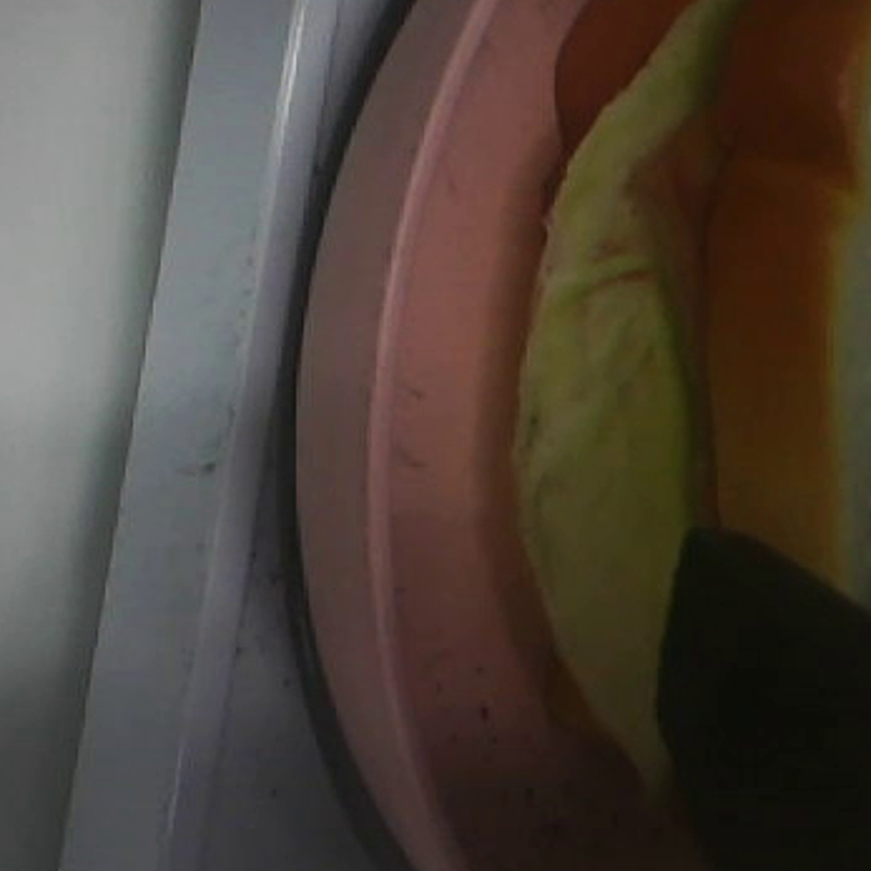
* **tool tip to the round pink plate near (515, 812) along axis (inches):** 2.3
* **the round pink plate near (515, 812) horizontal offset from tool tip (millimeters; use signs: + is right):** 43
